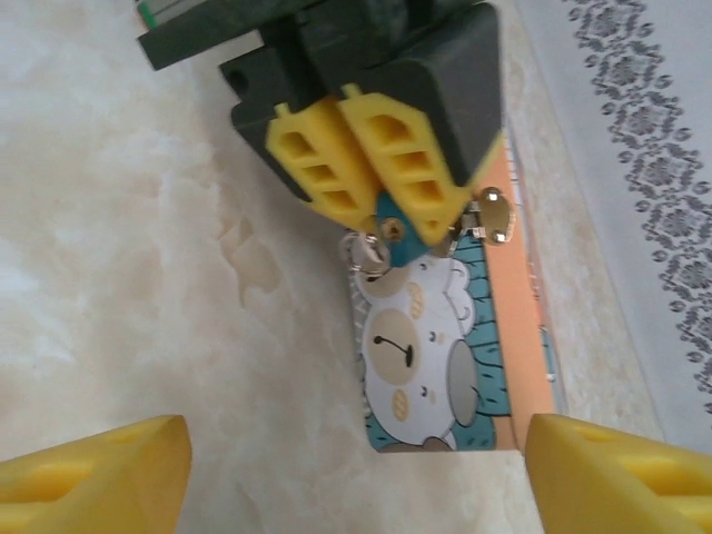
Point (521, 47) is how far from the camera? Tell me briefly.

Looks like 495 mm.

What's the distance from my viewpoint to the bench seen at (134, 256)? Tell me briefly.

About 187 mm from the camera.

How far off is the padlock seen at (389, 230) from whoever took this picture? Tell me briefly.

Somewhere near 140 mm.

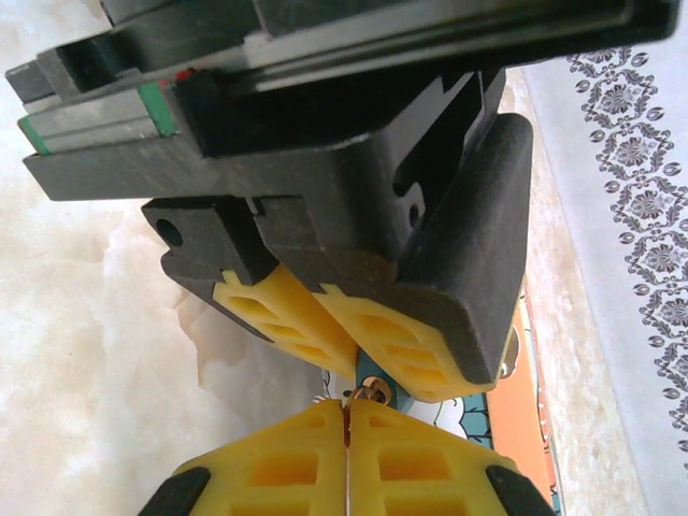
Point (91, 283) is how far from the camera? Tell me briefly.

Looks like 159 mm.

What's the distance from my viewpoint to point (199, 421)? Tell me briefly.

About 174 mm from the camera.

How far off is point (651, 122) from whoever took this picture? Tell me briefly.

Somewhere near 440 mm.

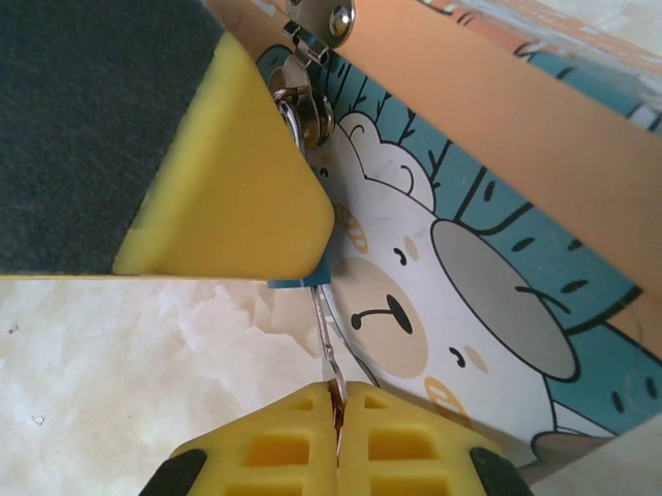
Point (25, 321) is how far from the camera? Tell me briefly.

Looks like 217 mm.

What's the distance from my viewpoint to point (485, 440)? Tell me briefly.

About 67 mm from the camera.

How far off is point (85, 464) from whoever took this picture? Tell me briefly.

Somewhere near 173 mm.

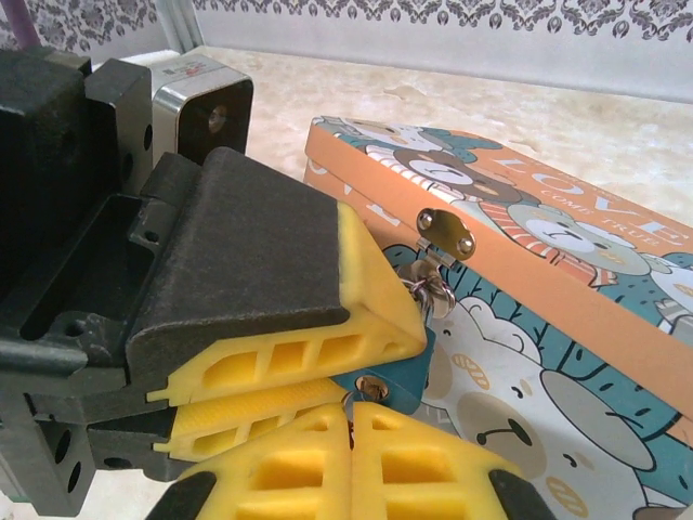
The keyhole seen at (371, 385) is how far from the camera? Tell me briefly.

Looks like 102 mm.

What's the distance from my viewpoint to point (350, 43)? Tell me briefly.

About 556 mm from the camera.

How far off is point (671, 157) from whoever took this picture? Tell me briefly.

Somewhere near 325 mm.

